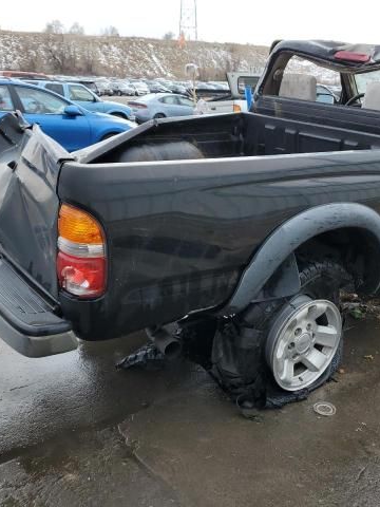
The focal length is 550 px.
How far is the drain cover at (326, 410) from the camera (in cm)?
312.6
